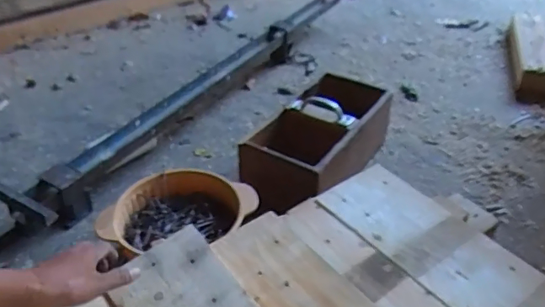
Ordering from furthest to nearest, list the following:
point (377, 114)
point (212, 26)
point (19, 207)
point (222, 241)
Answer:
point (212, 26), point (377, 114), point (19, 207), point (222, 241)

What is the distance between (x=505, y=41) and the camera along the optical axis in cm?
166.3

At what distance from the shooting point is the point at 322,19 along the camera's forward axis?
1820 millimetres

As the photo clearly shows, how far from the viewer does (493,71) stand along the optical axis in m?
1.506

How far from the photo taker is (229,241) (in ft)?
2.304

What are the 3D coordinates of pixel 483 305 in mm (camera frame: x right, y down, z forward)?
(251, 181, 624)

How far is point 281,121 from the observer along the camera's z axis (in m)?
1.031

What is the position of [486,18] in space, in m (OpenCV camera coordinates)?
(0.763, -0.481, 1.860)

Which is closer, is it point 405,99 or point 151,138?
point 151,138

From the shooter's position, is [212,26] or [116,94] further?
[212,26]

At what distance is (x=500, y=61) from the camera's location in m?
1.557

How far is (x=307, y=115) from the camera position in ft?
3.406

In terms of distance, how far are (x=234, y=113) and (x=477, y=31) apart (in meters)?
0.962

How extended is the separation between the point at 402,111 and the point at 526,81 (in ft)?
1.131

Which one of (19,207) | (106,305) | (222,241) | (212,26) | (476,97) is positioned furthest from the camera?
(212,26)

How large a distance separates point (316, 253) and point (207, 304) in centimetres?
16.8

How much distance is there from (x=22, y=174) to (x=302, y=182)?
25.23 inches

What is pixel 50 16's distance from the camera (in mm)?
1880

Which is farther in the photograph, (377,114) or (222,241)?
(377,114)

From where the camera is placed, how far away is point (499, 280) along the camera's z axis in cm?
65.2

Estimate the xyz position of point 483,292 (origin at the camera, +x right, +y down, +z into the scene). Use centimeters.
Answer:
(25.6, 16.9, 63.9)

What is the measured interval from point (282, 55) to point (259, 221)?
2.872 feet

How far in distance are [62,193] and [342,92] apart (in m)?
0.581
